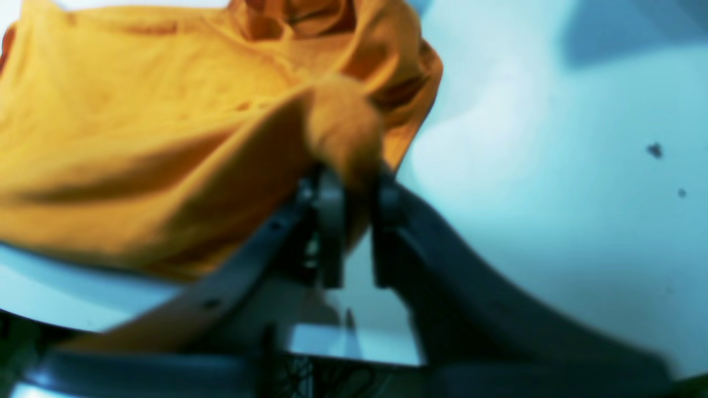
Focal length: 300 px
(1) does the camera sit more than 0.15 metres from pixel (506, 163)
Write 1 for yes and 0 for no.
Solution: 1
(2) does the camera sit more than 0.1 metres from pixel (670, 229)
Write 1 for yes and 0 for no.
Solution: 1
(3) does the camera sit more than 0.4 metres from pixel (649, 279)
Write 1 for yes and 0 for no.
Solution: 0
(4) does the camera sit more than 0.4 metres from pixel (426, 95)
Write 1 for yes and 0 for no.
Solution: 0
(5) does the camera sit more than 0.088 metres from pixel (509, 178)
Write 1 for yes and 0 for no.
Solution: 1
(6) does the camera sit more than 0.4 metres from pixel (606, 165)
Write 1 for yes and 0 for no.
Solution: 0
